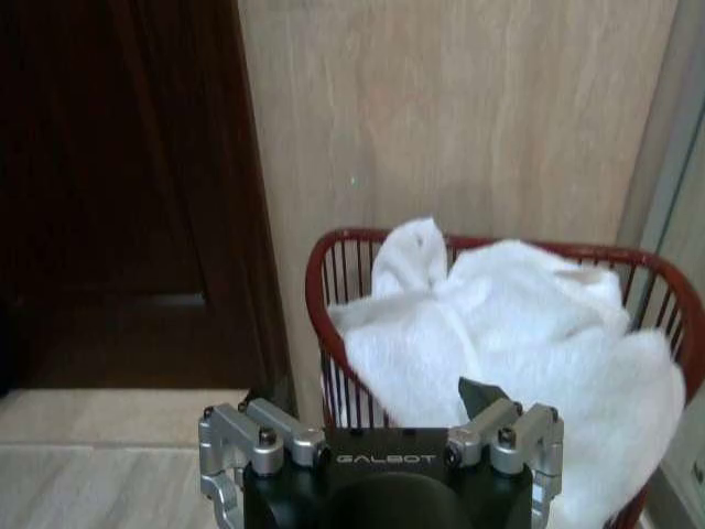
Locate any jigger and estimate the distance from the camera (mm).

No jigger visible.

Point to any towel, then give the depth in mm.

(507, 320), 272 millimetres

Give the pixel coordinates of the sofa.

Not in frame.

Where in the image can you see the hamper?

(331, 248)

